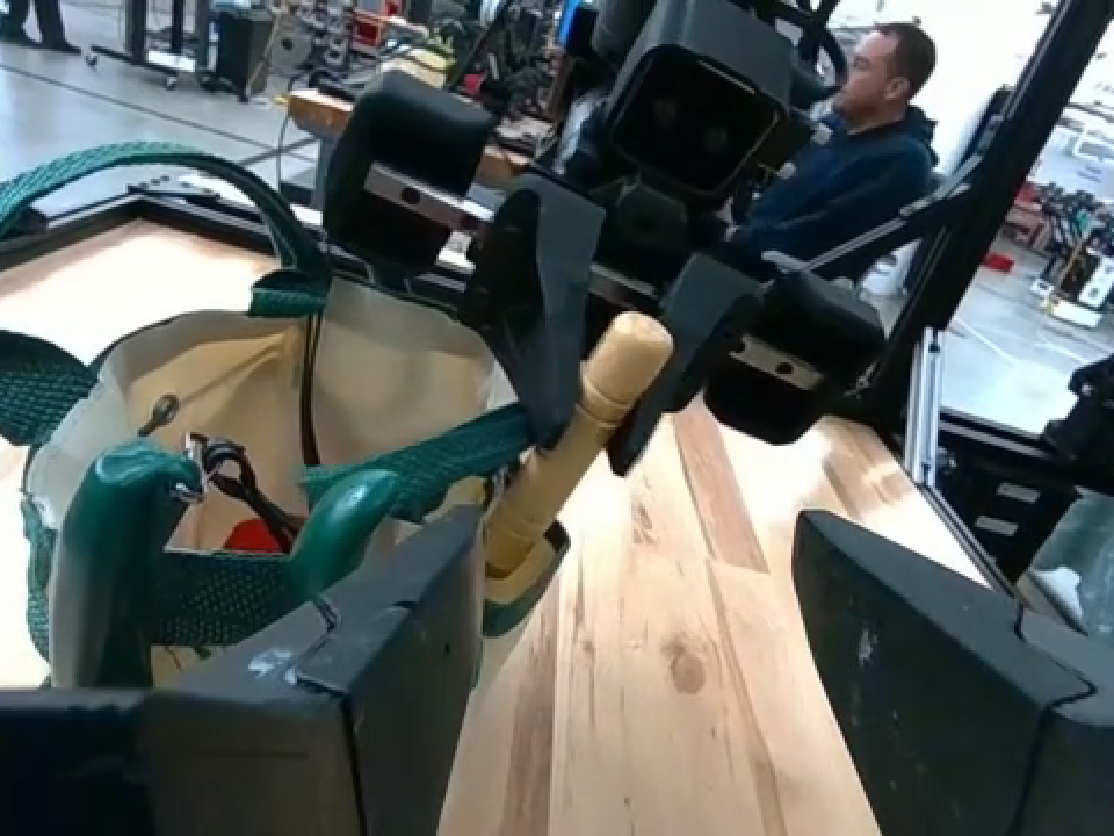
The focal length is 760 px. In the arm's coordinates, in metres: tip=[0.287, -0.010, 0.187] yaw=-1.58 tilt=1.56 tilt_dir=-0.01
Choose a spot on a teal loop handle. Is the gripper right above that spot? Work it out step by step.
Teal loop handle: at (15, 379)
Going straight down, the gripper lands: below the image
Error right in the image ≈ -0.122 m
Error up in the image ≈ 0.049 m
Image right, in the arm's axes = (cos(yaw), sin(yaw)) = (cos(-1.58), sin(-1.58)) = (-0.009, -1.000)
Image up, in the arm's axes = (-sin(yaw), cos(yaw)) = (1.000, -0.009)
Move = error right · image right + error up · image up = -0.122 · (-0.009, -1.000) + 0.049 · (1.000, -0.009) = (0.050, 0.122) m
Goal = tip + move = (0.287, -0.010) + (0.050, 0.122) = (0.337, 0.112) m
Distance to move = √(0.050² + 0.122²) = 0.132 m
Lined up (within 0.02 m)? 0.132 ≥ 0.02, so no
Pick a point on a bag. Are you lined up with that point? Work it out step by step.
Bag: at (307, 398)
Going straight down, the gripper lands: below the image
Error right in the image ≈ -0.099 m
Error up in the image ≈ 0.179 m
Image right, in the arm's axes = (cos(yaw), sin(yaw)) = (cos(-1.58), sin(-1.58)) = (-0.009, -1.000)
Image up, in the arm's axes = (-sin(yaw), cos(yaw)) = (1.000, -0.009)
Move = error right · image right + error up · image up = -0.099 · (-0.009, -1.000) + 0.179 · (1.000, -0.009) = (0.180, 0.097) m
Goal = tip + move = (0.287, -0.010) + (0.180, 0.097) = (0.467, 0.087) m
Distance to move = √(0.180² + 0.097²) = 0.204 m
Lined up (within 0.02 m)? 0.204 ≥ 0.02, so no
